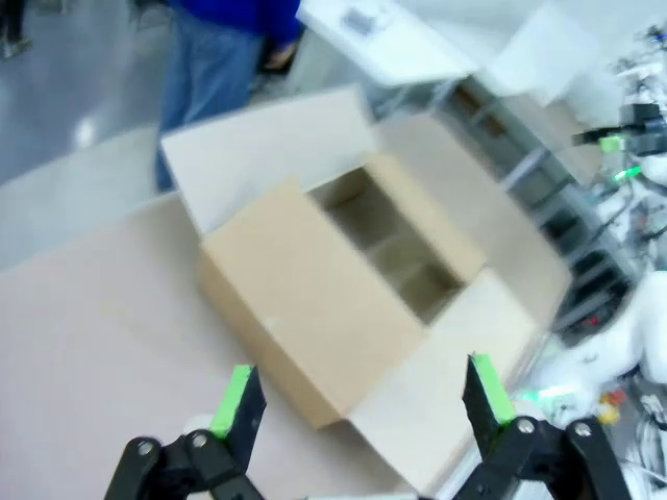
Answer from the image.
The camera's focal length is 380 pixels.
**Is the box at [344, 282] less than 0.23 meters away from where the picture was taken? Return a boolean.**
False

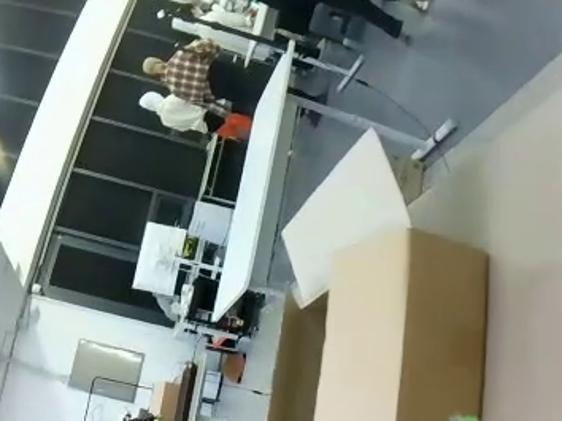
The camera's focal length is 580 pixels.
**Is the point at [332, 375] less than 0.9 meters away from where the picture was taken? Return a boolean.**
True

